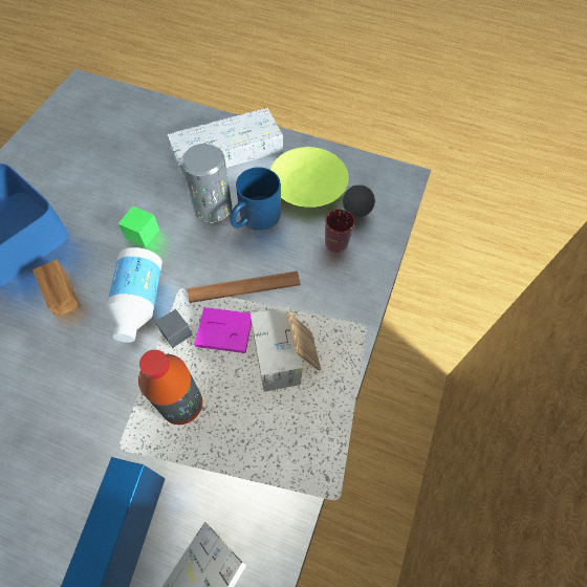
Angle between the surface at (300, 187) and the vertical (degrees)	90
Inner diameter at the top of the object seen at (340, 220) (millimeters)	43
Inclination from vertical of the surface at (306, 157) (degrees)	58
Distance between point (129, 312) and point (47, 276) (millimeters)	162
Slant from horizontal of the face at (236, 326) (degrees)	0
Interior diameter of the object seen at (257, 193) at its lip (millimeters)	67
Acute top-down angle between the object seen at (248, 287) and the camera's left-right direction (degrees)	11
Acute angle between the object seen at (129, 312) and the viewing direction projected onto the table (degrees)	0
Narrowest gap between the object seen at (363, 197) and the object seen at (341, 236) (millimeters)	28
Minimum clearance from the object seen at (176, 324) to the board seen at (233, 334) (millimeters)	8
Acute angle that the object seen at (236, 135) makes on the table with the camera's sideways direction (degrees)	22
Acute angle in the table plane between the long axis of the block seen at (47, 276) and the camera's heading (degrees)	33
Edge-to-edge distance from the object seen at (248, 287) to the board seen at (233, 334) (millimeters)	16
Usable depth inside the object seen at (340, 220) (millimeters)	57
